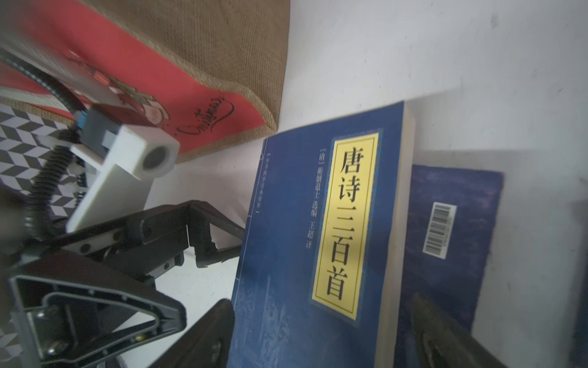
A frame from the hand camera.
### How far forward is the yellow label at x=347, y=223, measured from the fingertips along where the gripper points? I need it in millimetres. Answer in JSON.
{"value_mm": 34}

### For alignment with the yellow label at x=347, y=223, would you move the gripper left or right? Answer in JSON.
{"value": "right"}

